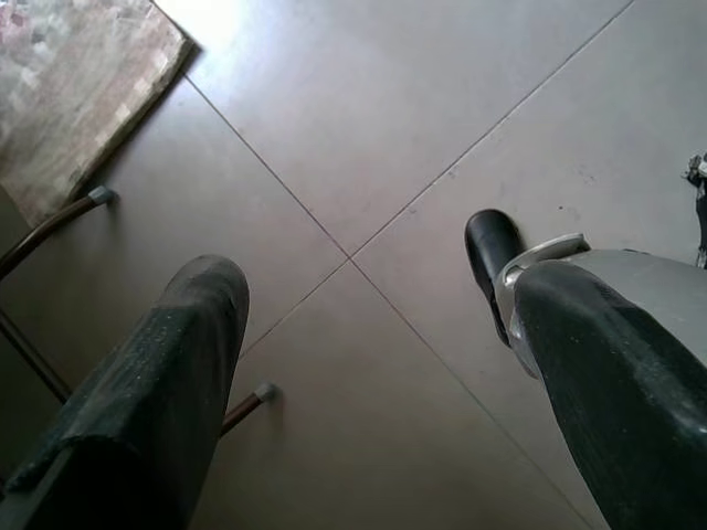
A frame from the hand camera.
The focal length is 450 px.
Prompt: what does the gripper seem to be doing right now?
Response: hovering open, holding nothing

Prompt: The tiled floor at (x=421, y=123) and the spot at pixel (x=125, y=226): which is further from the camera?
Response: spot at pixel (x=125, y=226)

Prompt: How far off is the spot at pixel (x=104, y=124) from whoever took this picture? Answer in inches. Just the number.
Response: 27.4

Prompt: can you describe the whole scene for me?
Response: the view looks down past two dark gripper fingers at a greyish tiled floor with thin lines between the tiles. thin metal legs with grey tips stand on the left, near a worn, patterned flat piece in the top left corner. on the right, behind a finger, there's a smooth grey object with a shiny black part.

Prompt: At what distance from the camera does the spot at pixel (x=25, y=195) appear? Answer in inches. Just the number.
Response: 29.7

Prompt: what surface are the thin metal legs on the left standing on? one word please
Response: floor

